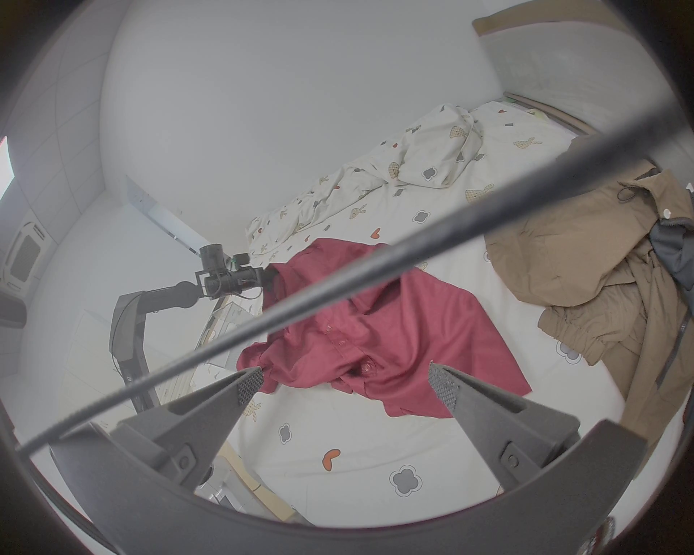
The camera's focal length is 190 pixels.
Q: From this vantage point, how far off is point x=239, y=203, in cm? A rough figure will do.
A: 146 centimetres
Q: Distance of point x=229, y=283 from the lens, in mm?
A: 405 millimetres
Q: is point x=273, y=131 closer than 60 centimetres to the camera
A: no
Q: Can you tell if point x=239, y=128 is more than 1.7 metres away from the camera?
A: no
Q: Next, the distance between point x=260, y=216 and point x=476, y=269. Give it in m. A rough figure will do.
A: 1.55 metres
